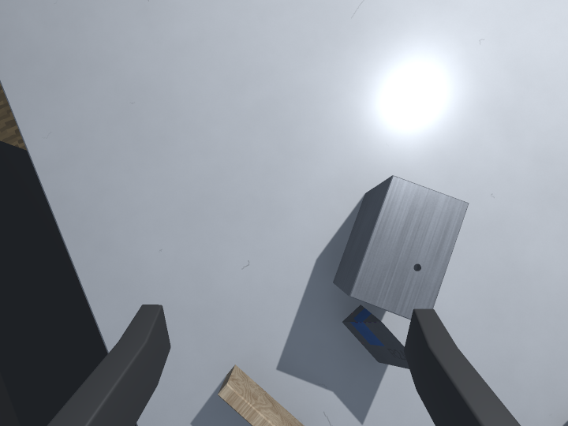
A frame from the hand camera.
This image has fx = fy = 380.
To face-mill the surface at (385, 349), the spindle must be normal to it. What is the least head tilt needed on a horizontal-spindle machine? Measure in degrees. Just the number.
17
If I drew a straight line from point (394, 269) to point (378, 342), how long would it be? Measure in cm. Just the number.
7.0
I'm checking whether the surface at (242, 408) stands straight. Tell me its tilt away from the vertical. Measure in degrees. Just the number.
90
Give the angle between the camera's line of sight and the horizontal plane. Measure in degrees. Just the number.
85
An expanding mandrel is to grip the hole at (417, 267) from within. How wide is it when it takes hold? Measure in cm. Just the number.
0.4
